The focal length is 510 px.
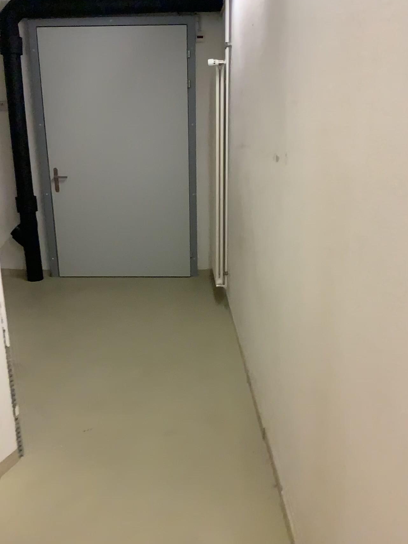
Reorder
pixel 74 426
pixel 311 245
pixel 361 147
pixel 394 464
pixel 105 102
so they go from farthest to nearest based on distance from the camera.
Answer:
pixel 105 102 > pixel 74 426 > pixel 311 245 > pixel 361 147 > pixel 394 464

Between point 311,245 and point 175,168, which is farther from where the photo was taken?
point 175,168

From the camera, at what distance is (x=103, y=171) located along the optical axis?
485 cm

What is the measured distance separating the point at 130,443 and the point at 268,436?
67 centimetres

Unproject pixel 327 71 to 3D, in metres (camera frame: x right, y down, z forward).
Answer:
(0.31, -0.51, 1.27)

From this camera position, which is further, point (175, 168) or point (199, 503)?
point (175, 168)

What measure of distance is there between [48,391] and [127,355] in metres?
0.62

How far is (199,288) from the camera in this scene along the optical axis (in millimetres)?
4755

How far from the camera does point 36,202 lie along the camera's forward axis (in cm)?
489

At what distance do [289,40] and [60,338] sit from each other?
269 centimetres

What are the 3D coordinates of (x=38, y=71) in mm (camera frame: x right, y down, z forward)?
(-1506, -1835, 4621)

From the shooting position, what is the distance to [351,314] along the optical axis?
1.12 metres

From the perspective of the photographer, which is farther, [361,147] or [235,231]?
[235,231]

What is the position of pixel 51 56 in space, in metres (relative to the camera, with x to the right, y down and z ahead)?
(-1.39, -1.95, 4.58)

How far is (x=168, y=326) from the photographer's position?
3.88 meters

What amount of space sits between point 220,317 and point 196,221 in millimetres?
1223

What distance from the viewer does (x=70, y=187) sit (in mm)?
4896

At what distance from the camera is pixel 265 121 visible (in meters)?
2.20

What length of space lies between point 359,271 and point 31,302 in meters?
3.84

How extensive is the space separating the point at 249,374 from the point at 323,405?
62.1 inches

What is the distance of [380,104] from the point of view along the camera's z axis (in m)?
0.94

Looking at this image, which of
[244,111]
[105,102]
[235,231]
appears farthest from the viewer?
[105,102]

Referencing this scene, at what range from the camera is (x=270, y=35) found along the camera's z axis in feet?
6.74
